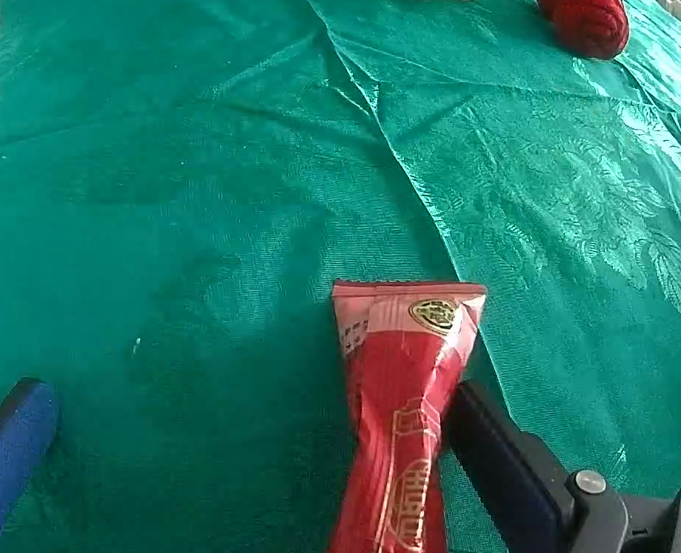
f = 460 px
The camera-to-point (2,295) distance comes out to 0.112 m.
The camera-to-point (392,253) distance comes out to 0.144 m.
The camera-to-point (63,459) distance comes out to 0.093 m.
